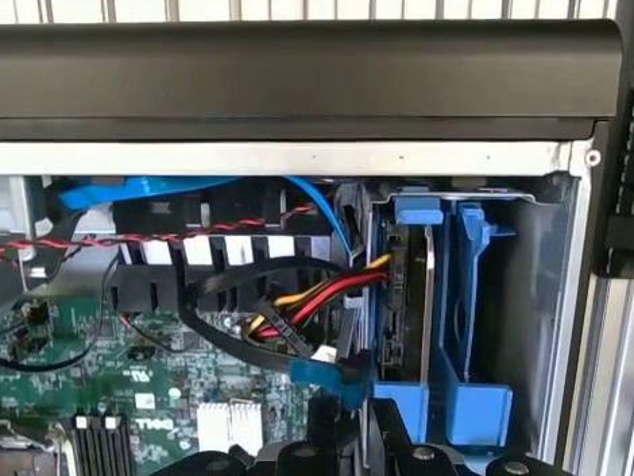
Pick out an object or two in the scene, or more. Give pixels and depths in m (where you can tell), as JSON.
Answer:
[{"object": "disk", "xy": [401, 294], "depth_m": 0.200}, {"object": "blue cable", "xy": [150, 192]}]

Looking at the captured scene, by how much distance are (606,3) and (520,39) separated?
20.8cm

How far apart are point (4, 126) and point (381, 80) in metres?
0.125

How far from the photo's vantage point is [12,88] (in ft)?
0.571

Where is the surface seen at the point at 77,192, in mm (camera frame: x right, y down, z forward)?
(-90, -17, 200)

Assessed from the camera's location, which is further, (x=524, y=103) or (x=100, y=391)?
(x=100, y=391)

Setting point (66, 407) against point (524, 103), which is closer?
point (524, 103)

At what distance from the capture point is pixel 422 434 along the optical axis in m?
0.210

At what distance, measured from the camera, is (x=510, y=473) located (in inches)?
3.85

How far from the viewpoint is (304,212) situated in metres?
0.248

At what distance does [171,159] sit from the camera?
177mm

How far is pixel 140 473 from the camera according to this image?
38.0cm

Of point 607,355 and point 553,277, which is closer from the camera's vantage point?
point 553,277

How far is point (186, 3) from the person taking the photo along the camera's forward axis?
0.335 meters

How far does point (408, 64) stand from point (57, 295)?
29.6 cm

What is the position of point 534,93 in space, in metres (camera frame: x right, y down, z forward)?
(0.068, -0.045, 0.169)

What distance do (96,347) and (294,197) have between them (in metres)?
0.205

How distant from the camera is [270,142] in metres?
0.176
